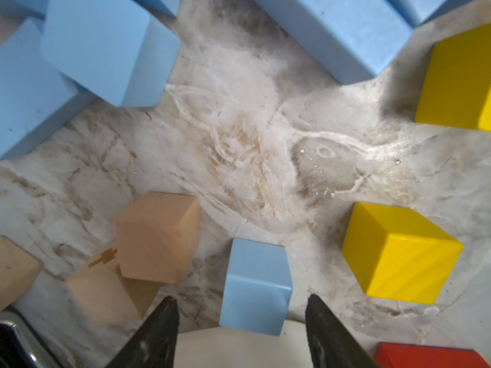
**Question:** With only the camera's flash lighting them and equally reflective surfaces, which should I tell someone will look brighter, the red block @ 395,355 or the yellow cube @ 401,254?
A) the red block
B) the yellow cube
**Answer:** B) the yellow cube

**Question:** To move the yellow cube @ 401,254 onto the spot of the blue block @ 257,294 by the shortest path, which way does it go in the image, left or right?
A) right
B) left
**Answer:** B) left

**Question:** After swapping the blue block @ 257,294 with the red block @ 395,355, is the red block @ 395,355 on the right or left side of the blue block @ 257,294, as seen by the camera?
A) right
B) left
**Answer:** B) left

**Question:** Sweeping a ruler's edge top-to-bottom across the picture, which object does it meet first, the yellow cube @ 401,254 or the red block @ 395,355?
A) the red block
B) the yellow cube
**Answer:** B) the yellow cube

